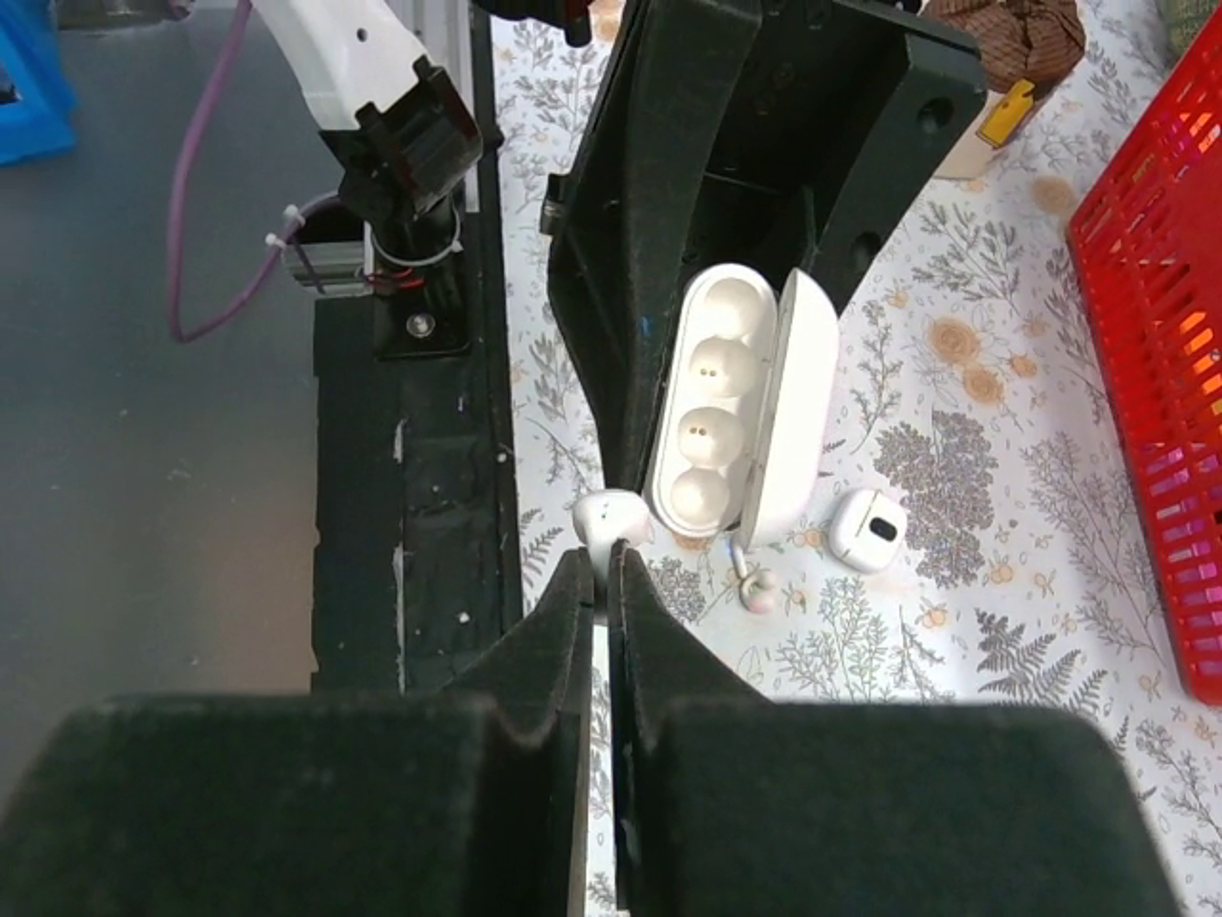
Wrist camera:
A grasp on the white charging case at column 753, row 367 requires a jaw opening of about 37 millimeters.
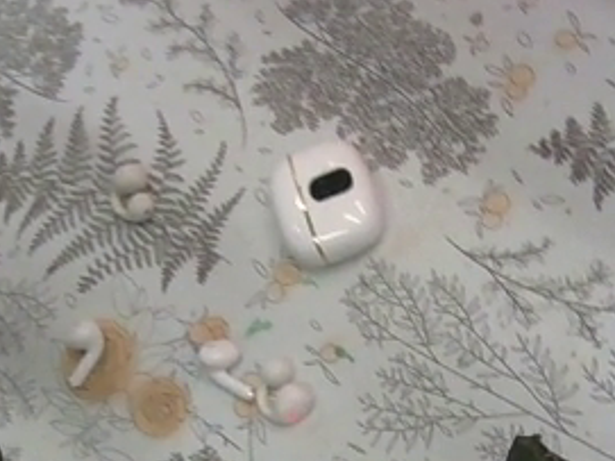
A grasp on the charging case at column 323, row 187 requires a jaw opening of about 43 millimeters.
